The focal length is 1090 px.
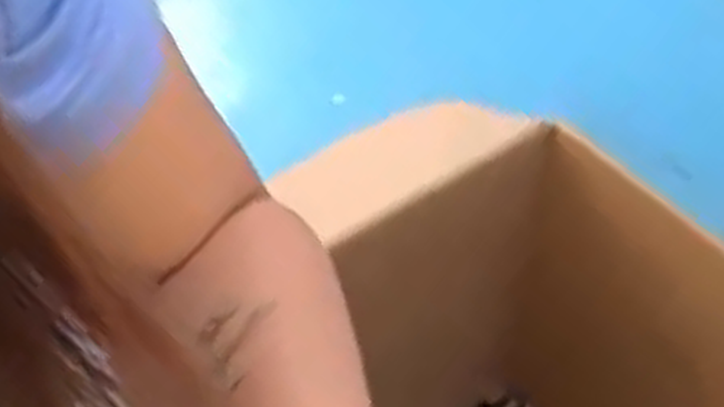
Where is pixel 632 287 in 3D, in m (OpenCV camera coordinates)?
(0.216, 0.068, 0.885)

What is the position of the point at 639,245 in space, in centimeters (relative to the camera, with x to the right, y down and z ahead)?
(21.8, 3.4, 87.4)

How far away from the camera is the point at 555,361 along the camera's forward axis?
37.81 inches

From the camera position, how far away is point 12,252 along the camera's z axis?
19.2 cm

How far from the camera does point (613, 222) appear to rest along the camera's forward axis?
0.892m

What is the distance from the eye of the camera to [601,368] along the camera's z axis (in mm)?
928

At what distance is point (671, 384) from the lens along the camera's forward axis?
873 millimetres

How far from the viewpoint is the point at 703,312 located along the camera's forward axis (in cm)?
83.7

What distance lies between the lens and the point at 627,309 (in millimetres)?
893

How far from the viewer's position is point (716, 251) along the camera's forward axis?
0.814 m

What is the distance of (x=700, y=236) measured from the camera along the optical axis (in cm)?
81.9
